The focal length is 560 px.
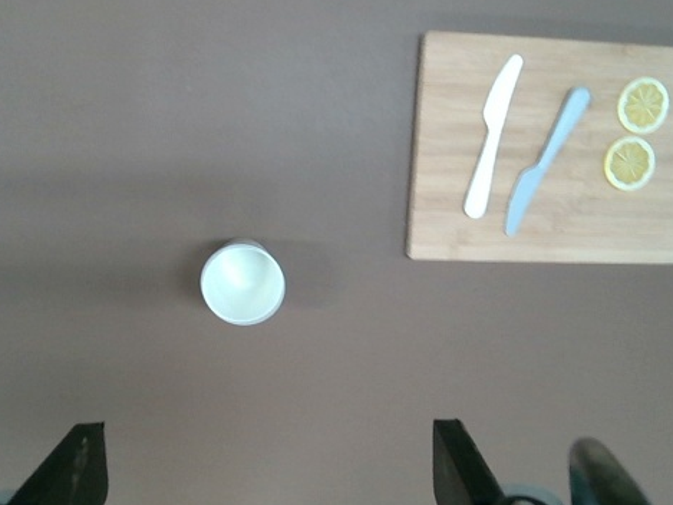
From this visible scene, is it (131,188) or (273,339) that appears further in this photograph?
(273,339)

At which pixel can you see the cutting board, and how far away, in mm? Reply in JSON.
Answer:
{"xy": [446, 154], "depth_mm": 596}

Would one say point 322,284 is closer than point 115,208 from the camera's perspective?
No

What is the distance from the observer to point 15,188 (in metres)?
0.545

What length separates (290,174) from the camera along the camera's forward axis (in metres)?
0.585

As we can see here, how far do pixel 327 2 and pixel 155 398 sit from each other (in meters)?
0.464

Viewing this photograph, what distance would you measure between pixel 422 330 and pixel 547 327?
5.96 inches

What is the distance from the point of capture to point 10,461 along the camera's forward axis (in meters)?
0.608

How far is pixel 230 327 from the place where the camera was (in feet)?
2.009

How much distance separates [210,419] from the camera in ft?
2.074

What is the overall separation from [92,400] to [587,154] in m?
0.611

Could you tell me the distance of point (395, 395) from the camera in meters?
0.659

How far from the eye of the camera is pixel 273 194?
587mm

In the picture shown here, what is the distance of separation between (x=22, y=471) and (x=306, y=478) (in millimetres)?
322

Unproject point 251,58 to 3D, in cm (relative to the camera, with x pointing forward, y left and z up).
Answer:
(55.3, 8.6, 19.8)

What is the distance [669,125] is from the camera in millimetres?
629

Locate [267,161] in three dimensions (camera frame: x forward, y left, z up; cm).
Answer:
(57.8, 7.3, 9.6)

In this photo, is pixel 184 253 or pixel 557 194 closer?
pixel 184 253
